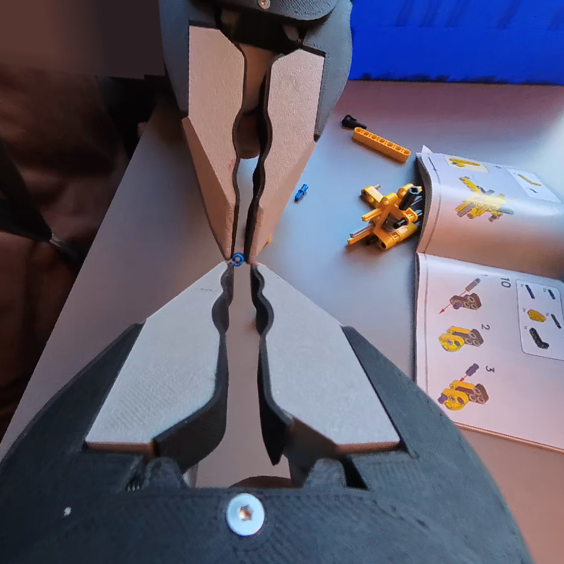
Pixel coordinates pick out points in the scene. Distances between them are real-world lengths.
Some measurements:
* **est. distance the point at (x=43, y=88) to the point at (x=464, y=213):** 32 centimetres
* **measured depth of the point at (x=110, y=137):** 28 centimetres
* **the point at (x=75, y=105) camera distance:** 24 centimetres
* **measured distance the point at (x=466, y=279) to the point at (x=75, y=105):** 33 centimetres
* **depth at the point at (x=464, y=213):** 25 centimetres
